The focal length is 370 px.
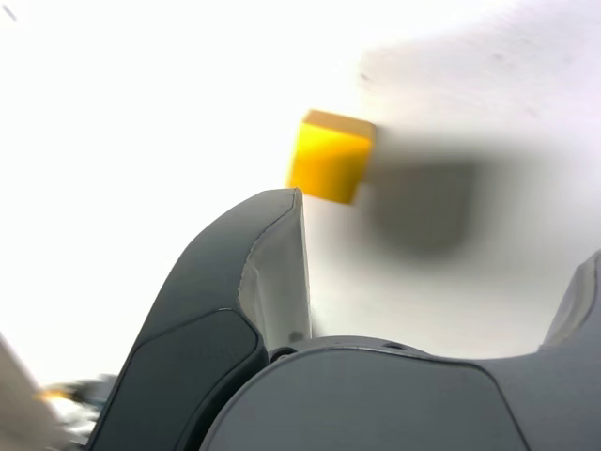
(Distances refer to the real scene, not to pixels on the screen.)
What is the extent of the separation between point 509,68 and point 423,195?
85mm

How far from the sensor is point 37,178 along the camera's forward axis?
28.5 cm

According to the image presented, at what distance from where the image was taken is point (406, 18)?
192 mm

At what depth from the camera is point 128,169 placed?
0.267 meters

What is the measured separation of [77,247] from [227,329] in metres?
0.299

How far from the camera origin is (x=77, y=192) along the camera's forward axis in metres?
0.285

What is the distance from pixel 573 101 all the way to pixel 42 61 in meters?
0.323

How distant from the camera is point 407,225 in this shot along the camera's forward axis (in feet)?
0.823

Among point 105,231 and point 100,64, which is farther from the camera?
point 105,231

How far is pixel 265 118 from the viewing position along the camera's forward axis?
0.231 m

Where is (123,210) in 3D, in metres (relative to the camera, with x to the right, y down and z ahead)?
(-0.136, -0.012, 0.286)

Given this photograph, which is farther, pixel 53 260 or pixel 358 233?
pixel 53 260

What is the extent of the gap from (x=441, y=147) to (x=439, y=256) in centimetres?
7.9

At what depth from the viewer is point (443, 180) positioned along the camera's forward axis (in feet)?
0.760

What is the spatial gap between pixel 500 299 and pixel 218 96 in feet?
0.797

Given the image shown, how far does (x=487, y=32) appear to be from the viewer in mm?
189

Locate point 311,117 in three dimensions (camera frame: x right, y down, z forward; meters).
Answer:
(0.008, -0.061, 0.207)

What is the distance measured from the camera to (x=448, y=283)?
0.268 meters

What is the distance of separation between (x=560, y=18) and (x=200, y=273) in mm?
215

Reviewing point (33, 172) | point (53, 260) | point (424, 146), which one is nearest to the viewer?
point (424, 146)

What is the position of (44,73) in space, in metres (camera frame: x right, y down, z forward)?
(-0.169, -0.102, 0.242)

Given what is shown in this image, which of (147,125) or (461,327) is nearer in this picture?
(147,125)

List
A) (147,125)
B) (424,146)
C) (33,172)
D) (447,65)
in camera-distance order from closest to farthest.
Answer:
1. (447,65)
2. (424,146)
3. (147,125)
4. (33,172)
